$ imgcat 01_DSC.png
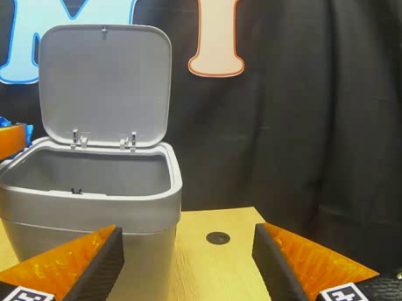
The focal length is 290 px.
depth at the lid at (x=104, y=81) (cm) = 36.0
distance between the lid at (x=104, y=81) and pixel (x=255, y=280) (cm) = 45.6
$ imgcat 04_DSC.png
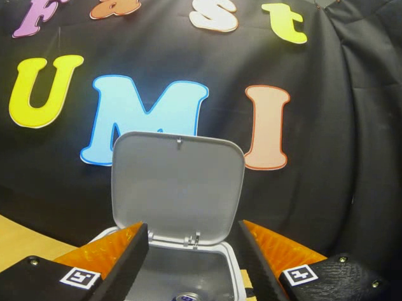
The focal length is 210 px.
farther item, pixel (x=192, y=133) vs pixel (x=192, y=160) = pixel (x=192, y=133)
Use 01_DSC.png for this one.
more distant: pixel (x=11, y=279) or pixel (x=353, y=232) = pixel (x=353, y=232)
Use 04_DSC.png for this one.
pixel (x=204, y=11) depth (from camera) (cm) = 56.8
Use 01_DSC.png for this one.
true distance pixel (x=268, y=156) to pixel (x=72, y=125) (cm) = 54.2
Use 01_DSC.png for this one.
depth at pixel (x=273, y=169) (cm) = 77.8
